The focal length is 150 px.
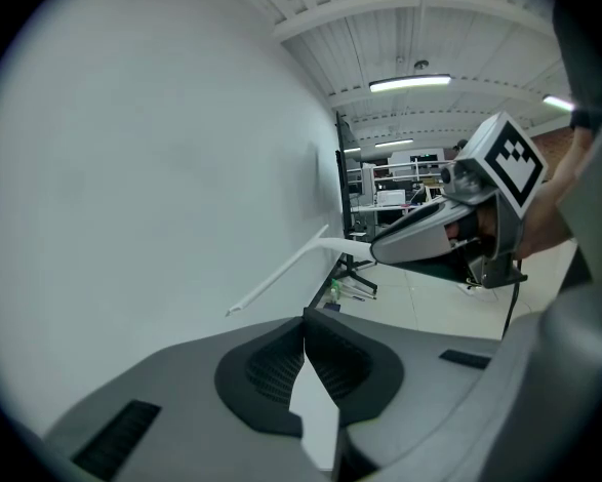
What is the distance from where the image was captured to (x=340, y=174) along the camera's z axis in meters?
1.463

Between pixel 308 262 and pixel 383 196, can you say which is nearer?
pixel 308 262

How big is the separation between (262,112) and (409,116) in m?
4.107

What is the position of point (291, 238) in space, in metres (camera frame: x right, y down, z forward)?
(-0.065, -0.018, 1.086)

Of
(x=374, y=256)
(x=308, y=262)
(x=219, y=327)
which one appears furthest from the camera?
(x=308, y=262)

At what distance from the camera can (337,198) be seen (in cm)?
218.8

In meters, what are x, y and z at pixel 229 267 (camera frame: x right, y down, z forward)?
(-0.314, 0.116, 0.638)

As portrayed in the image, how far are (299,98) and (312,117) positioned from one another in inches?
11.17

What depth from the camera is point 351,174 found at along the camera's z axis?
1230mm

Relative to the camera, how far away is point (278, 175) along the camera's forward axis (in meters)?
0.952

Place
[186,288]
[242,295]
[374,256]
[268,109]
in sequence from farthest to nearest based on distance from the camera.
1. [268,109]
2. [242,295]
3. [186,288]
4. [374,256]

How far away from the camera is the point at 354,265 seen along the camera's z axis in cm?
184.8

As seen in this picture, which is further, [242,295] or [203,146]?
[242,295]

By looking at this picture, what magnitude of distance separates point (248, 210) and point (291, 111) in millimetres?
1046

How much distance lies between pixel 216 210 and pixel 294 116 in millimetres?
1151

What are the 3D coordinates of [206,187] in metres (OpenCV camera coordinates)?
(-0.373, -0.211, 0.536)

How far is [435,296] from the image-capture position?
3.899 ft

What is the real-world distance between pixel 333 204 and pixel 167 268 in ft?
6.193

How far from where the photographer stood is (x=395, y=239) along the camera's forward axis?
0.443ft

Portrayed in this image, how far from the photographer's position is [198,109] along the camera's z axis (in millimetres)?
446

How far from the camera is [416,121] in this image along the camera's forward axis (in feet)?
9.319

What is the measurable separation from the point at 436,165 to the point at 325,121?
169.99 inches
